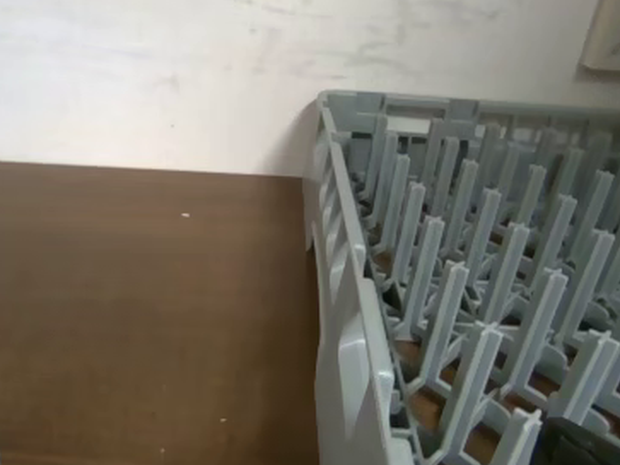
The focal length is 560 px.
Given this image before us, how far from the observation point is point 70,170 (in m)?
0.585

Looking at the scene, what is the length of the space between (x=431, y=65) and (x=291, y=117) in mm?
150

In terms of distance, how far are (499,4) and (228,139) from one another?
0.299 metres

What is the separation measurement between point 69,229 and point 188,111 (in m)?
0.184

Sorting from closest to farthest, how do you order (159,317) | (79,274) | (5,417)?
(5,417)
(159,317)
(79,274)

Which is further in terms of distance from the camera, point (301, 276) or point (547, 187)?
point (547, 187)

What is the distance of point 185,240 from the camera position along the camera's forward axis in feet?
1.585

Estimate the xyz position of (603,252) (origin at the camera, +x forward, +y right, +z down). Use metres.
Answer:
(0.376, 0.188, 0.013)

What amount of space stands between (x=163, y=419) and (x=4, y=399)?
9.5cm

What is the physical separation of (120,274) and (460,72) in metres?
0.392

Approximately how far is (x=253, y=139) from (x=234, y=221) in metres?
0.120

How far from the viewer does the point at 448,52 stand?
57.2 cm

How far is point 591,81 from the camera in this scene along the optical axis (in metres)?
0.598

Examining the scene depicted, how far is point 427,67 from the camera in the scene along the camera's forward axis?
0.578 metres

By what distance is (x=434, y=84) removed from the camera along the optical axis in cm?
58.8

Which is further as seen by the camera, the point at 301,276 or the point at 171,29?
the point at 171,29

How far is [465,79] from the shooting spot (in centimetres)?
58.7

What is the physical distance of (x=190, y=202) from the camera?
1.796 ft

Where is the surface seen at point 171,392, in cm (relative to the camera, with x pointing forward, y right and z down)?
(32.6, -8.3, 9.6)

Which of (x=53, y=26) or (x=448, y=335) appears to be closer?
(x=448, y=335)

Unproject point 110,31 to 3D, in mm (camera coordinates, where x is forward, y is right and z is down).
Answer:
(534, -198, -199)

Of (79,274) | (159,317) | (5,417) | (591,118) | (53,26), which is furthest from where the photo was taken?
(591,118)

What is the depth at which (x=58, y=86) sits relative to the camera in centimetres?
55.4
